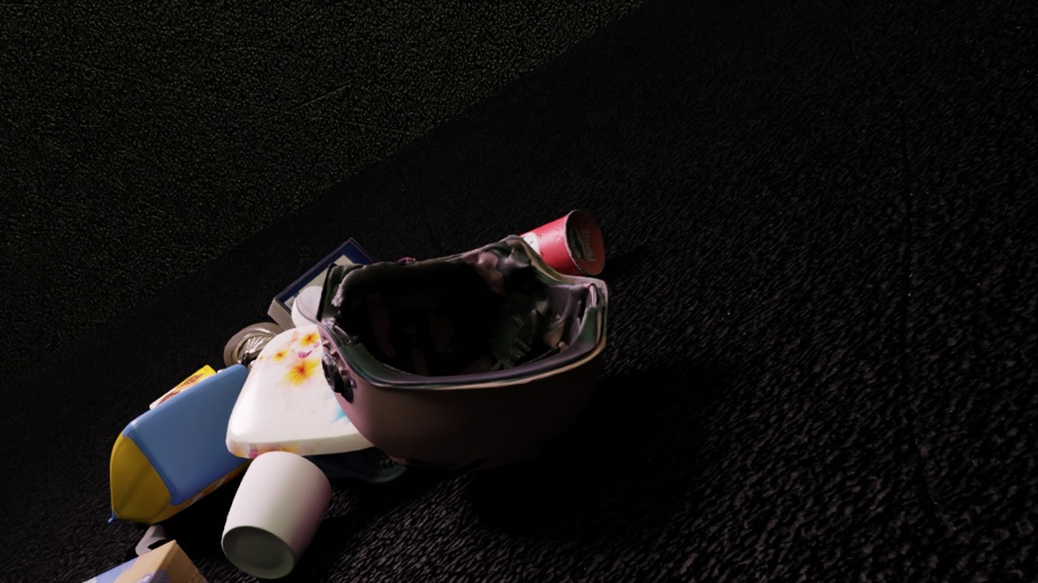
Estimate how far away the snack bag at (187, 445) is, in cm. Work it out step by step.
Endpoints: (245, 366), (111, 521)
Actual size ≈ 22.7 cm
Size in the image = √((245 - 111)² + (521 - 366)²) = 205 px
Focal length ≈ 1040 px
Distance = focal length × actual size / size in the image = 1040 × 22.7 / 205 = 115.2 cm
